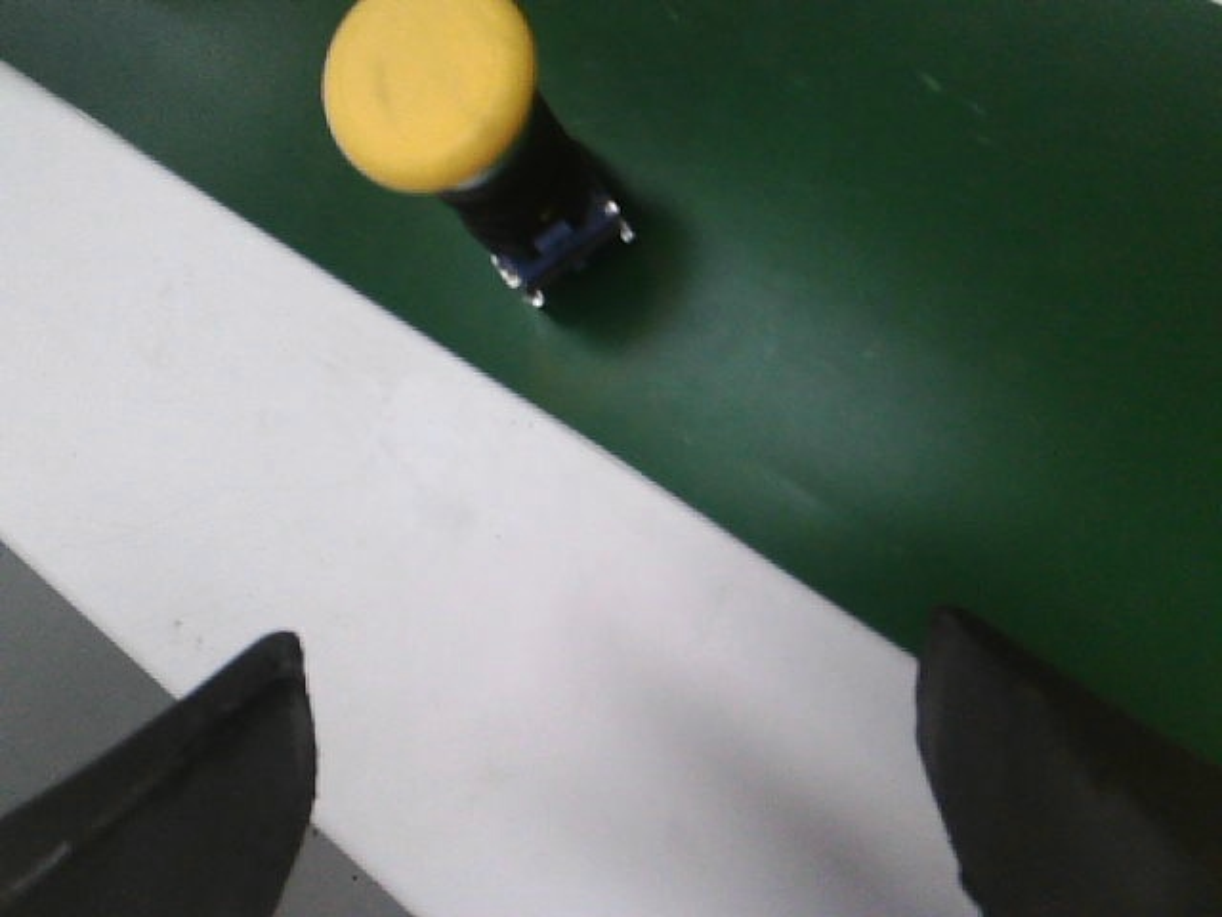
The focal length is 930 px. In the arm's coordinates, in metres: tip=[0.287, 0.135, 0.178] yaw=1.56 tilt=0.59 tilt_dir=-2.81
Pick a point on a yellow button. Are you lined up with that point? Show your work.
Yellow button: pixel (426, 77)
Where the gripper would land: (734, 649)
Offset right in the image ≈ -0.033 m
Offset up in the image ≈ 0.099 m
Image right, in the arm's axes = (cos(yaw), sin(yaw)) = (cos(1.56), sin(1.56)) = (0.011, 1.000)
Image up, in the arm's axes = (-sin(yaw), cos(yaw)) = (-1.000, 0.011)
Move = offset right × image right + offset up × image up = -0.033 × (0.011, 1.000) + 0.099 × (-1.000, 0.011) = (-0.099, -0.032) m
Target = tip + move = (0.287, 0.135) + (-0.099, -0.032) = (0.188, 0.103) m
Distance to move = √((-0.099)² + (-0.032)²) = 0.104 m
Lined up (within 0.02 m)? 0.104 ≥ 0.02, so no
